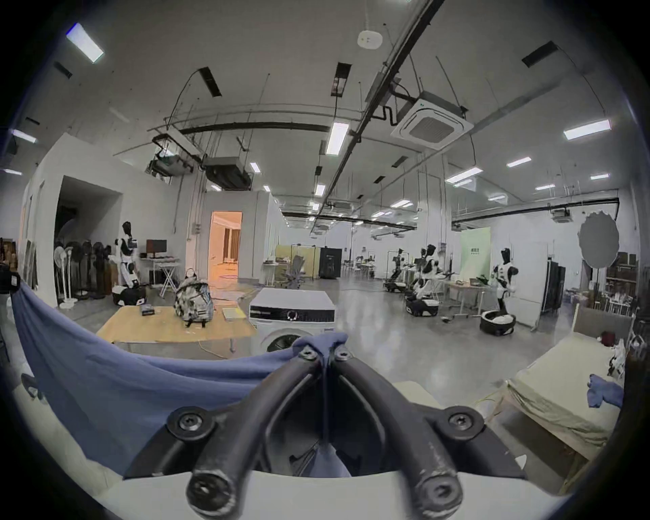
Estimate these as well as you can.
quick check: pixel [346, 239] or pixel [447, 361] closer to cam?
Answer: Pixel [447, 361]
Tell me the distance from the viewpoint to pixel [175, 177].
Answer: ~15.2ft
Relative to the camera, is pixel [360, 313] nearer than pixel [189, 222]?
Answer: Yes
